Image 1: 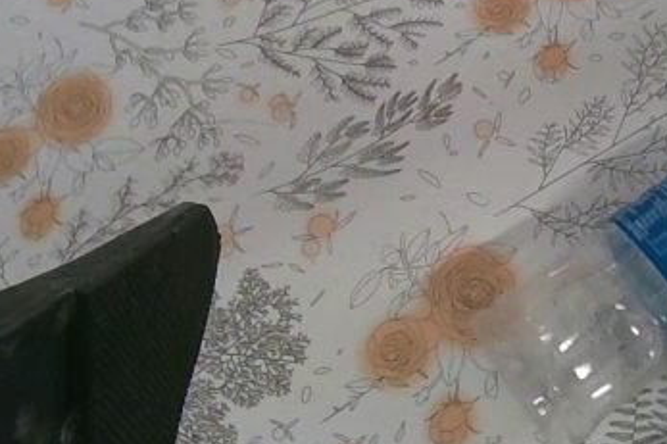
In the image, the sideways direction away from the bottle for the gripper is left.
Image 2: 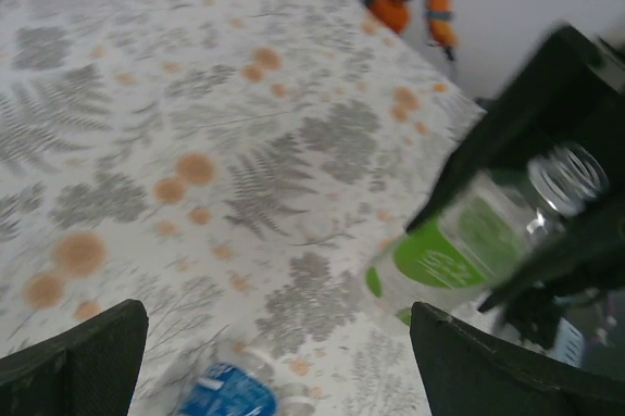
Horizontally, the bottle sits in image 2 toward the right.
